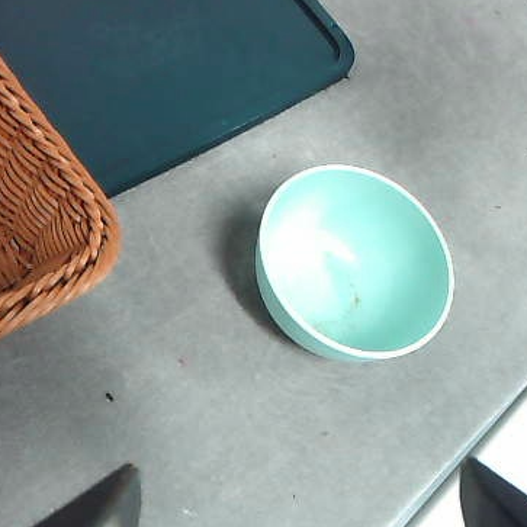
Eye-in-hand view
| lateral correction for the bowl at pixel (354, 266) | right |
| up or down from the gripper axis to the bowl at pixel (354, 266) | down |
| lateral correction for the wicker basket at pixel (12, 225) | left |
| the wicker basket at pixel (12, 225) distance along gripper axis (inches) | 9.2 |
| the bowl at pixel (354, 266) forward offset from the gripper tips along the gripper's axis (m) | 0.314 |
